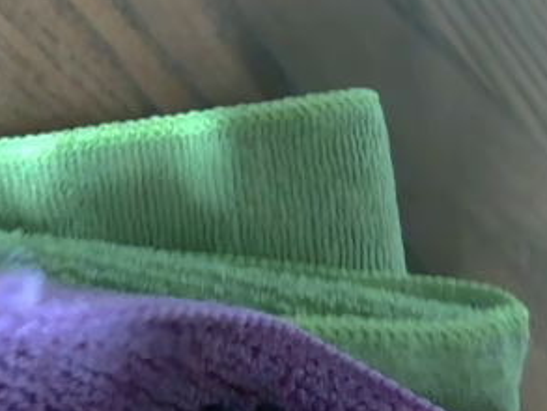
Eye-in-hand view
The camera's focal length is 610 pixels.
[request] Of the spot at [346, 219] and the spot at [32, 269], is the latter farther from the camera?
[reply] No.
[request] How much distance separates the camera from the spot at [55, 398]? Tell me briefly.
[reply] Depth: 0.093 m.
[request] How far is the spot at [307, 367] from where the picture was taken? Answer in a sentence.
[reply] Its depth is about 0.099 m.
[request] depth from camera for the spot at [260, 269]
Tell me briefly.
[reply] Depth: 0.138 m.
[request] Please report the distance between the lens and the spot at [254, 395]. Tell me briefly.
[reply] 0.097 m from the camera.
